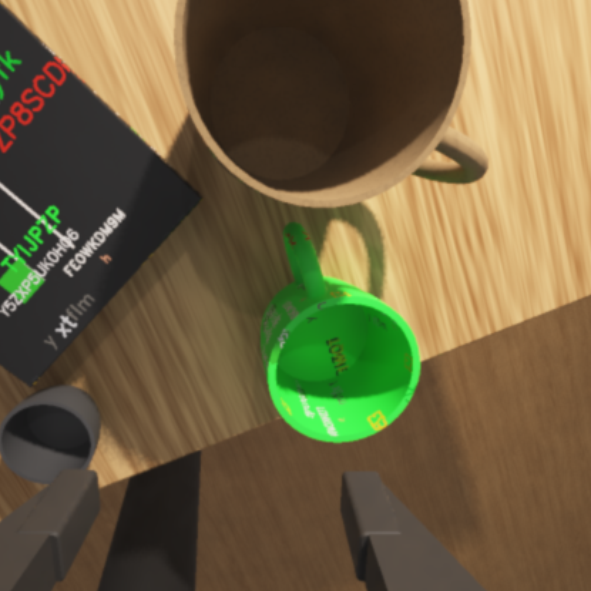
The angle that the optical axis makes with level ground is 75 degrees.
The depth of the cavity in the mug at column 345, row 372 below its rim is 7.0 centimeters.
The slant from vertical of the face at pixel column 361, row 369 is 4 degrees.
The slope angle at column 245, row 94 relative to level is 0 degrees.
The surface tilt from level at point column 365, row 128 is 83 degrees.
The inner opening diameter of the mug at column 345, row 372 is 7.0 centimeters.
